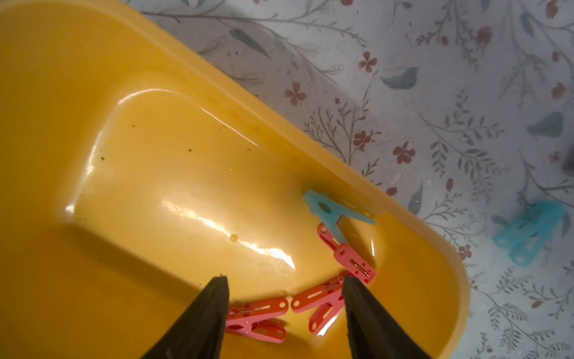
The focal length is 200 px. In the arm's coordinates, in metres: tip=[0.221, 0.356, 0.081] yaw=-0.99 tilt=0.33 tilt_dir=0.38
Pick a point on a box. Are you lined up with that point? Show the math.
Box: at (155, 186)
Where the gripper would land: (280, 235)
Offset right in the picture ≈ -0.088 m
Offset up in the picture ≈ 0.037 m
Picture right, in the arm's axes = (cos(yaw), sin(yaw)) = (cos(-0.99), sin(-0.99)) = (0.549, -0.836)
Picture up, in the arm's axes = (-sin(yaw), cos(yaw)) = (0.836, 0.549)
Move = offset right × picture right + offset up × picture up = -0.088 × (0.549, -0.836) + 0.037 × (0.836, 0.549) = (-0.017, 0.094) m
New position = tip + move = (0.221, 0.356) + (-0.017, 0.094) = (0.204, 0.450) m
Length of the move = √((-0.017)² + 0.094²) = 0.096 m
Lined up (within 0.02 m)? 0.096 ≥ 0.02, so no
